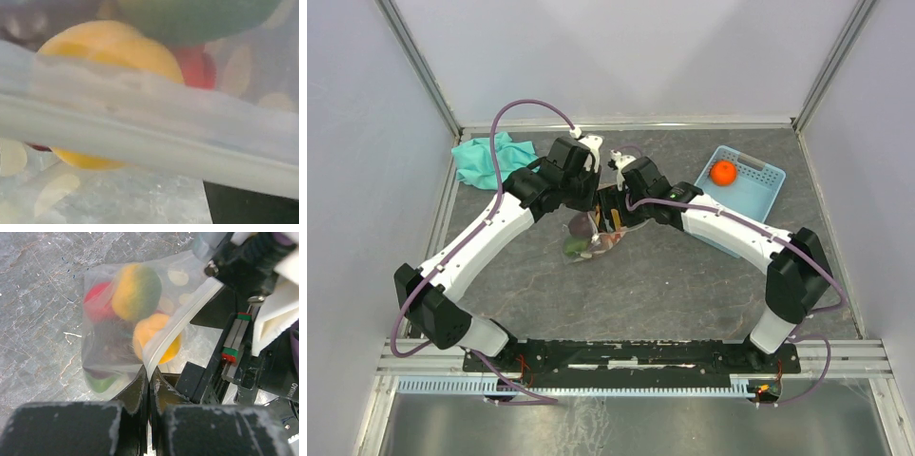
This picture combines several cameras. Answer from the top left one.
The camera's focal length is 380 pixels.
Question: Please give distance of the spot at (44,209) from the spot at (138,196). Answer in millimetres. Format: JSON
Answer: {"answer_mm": 85}

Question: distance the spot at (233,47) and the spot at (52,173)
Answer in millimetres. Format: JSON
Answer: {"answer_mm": 177}

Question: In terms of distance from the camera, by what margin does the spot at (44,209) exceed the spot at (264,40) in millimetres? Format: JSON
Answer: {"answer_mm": 54}

